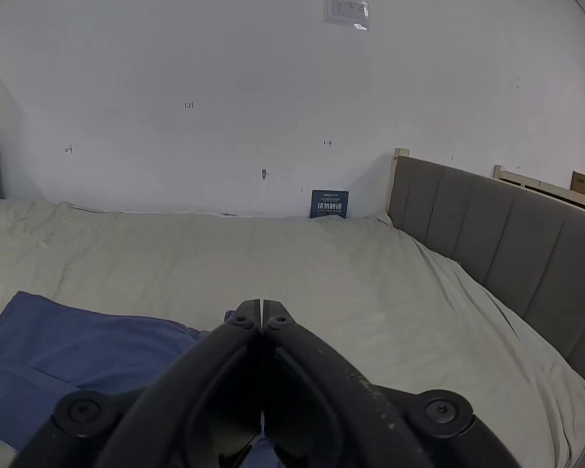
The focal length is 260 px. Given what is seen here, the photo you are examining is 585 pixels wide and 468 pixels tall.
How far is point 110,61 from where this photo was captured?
0.767 meters

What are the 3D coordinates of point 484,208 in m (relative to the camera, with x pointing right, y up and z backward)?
(0.532, 0.046, -0.588)

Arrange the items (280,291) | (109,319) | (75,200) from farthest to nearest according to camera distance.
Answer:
(75,200) > (280,291) > (109,319)

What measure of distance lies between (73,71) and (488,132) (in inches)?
90.76

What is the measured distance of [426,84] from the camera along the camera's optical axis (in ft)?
3.424

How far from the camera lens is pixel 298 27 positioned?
0.860 meters

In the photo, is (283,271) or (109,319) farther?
(283,271)

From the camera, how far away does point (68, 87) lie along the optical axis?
0.762 metres

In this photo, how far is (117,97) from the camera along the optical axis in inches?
33.24

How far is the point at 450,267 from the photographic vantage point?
66.8 cm

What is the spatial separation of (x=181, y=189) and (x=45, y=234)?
2.007 feet

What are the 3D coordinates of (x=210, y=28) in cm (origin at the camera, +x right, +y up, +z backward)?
(-33.1, 85.2, -80.5)

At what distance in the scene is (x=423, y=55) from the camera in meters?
0.981

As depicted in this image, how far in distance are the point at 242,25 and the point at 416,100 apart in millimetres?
898

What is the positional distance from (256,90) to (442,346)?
3.506 ft

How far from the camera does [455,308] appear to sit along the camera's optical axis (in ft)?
1.740

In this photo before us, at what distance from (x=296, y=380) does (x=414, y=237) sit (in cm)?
96.7

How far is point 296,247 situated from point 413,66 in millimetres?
1046

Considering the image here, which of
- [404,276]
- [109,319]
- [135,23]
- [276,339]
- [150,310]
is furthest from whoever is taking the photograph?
[135,23]

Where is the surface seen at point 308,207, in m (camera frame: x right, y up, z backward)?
(0.075, 0.122, -1.186)

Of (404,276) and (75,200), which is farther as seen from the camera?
(75,200)

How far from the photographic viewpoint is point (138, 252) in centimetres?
66.3
